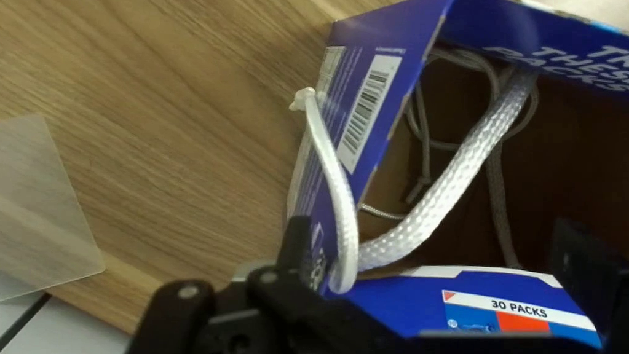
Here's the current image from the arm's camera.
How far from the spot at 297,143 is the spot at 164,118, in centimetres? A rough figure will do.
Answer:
10 cm.
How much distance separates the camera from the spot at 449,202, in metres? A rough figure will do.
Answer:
0.20 m.
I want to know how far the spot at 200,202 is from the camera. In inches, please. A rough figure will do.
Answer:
15 in.
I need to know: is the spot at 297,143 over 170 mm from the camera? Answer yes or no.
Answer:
Yes.
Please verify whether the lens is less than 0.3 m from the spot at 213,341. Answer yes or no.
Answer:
Yes.
